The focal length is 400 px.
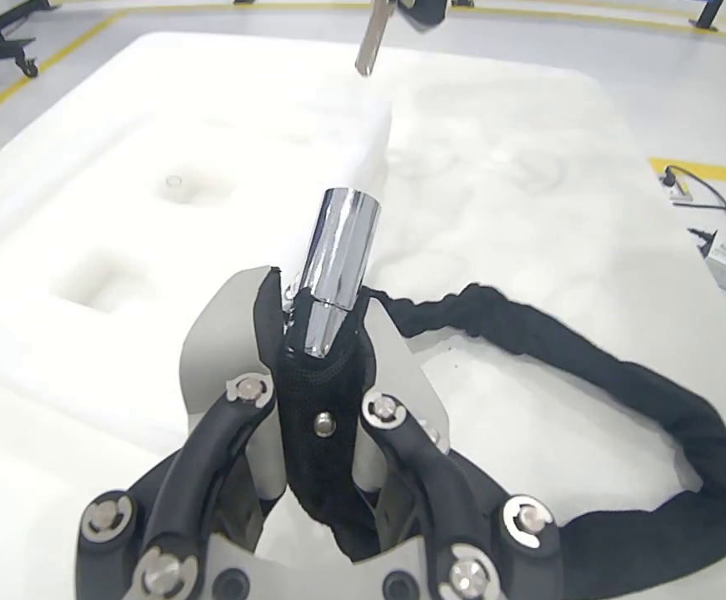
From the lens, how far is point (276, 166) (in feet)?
0.94

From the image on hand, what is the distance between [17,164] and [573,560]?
1.546 feet

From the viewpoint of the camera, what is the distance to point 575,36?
2.35m

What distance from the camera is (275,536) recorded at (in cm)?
16.6

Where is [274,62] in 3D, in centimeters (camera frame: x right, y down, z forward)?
(-10.7, -28.9, 47.6)

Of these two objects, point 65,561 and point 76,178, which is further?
point 76,178

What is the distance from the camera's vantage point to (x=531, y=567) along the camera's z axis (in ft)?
0.22

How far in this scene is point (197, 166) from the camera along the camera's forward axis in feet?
0.92

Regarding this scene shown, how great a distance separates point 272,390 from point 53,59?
114.27 inches

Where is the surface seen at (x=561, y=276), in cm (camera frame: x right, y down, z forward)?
(13.7, -1.6, 29.0)

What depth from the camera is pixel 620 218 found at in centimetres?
33.9

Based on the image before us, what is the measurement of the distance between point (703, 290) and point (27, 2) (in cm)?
408.3

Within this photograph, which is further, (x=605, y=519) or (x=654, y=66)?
(x=654, y=66)

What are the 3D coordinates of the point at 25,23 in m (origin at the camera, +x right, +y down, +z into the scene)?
(-2.326, -1.931, 2.418)

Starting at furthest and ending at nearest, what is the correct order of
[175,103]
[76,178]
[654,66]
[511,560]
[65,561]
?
[654,66] > [175,103] > [76,178] > [65,561] > [511,560]

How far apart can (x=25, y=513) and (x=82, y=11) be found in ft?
12.25

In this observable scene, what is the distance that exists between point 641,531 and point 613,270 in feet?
0.60

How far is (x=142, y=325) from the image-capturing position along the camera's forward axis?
7.43 inches

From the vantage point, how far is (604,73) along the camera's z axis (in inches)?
80.35

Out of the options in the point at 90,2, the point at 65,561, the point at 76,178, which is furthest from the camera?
the point at 90,2

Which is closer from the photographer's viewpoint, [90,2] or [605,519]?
[605,519]

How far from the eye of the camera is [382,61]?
50.5cm

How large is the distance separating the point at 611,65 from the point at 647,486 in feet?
8.38
